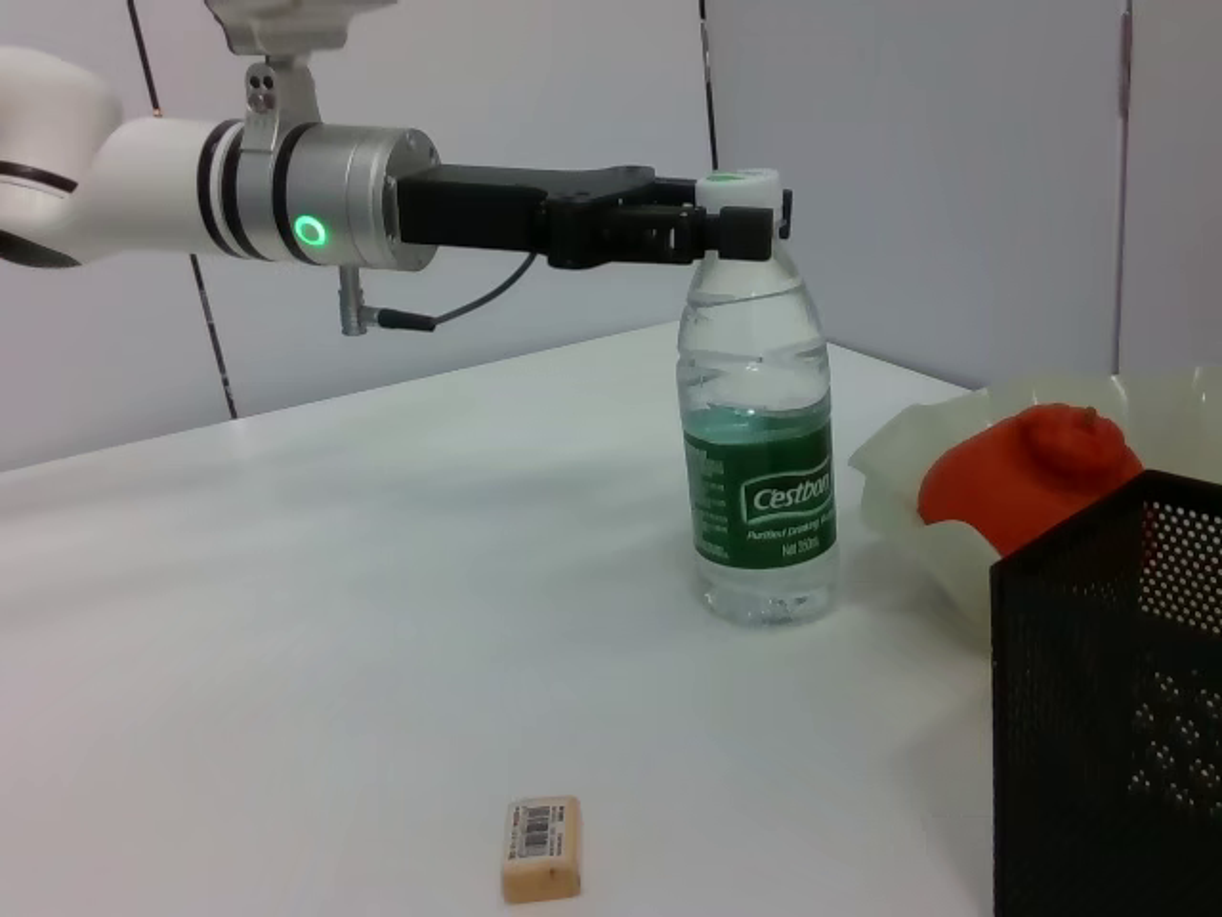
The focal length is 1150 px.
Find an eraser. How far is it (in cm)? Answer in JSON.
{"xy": [539, 845], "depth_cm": 34.4}
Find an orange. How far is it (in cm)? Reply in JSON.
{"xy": [1032, 467], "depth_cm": 44.6}
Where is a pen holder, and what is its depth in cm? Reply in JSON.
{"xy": [1108, 707], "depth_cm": 25.5}
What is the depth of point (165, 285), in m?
0.82
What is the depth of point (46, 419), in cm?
82.3
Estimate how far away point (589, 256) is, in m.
0.43
